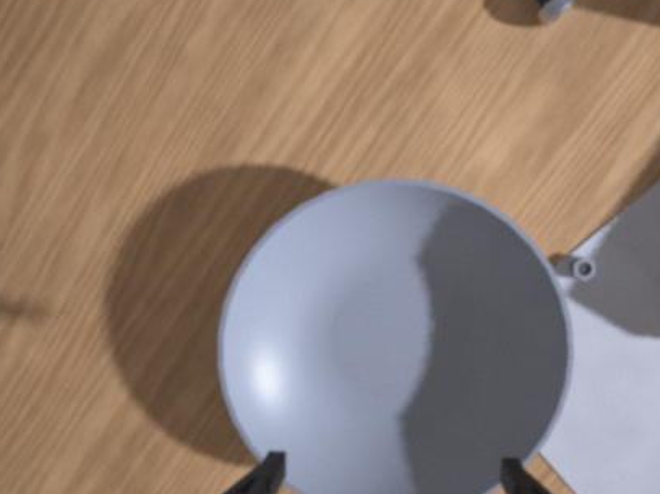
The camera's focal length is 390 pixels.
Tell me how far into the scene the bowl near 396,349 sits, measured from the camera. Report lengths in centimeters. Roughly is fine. 24 cm
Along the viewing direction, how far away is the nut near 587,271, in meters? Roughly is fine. 0.22 m
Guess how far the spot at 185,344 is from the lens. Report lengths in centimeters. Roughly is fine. 27 cm
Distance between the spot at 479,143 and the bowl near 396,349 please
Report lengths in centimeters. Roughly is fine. 14 cm
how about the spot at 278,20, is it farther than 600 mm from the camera no
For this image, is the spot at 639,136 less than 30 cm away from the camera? yes
